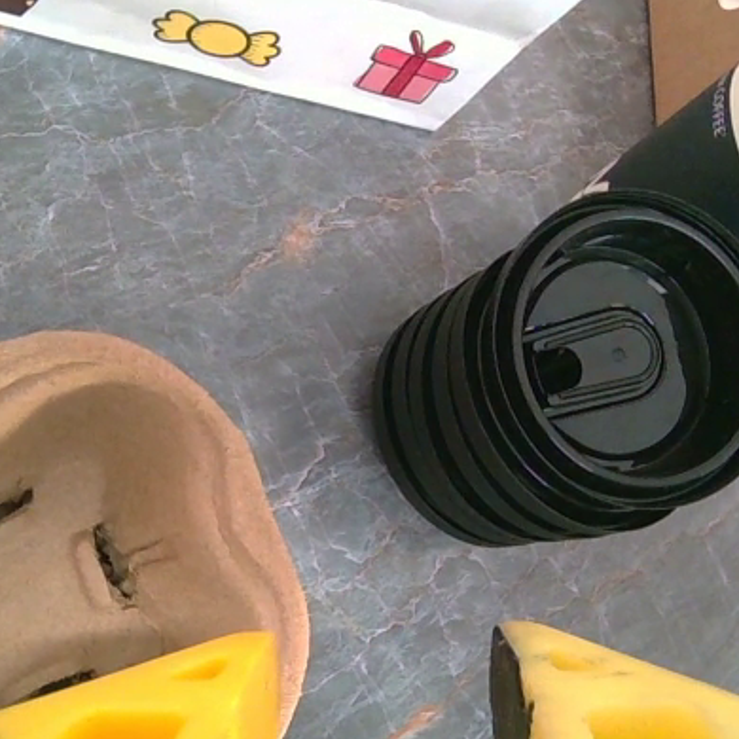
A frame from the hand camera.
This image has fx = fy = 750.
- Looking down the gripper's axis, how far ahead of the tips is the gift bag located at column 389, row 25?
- Depth-wise, along the approach, the gift bag located at column 389, row 25 lies in front of the fingers by 0.196 metres.
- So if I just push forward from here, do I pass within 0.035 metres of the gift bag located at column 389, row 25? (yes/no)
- No.
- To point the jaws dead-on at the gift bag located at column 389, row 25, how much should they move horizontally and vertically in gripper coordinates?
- To center the gift bag located at column 389, row 25 on the tool axis, the gripper moves 0.001 metres right and 0.073 metres up.
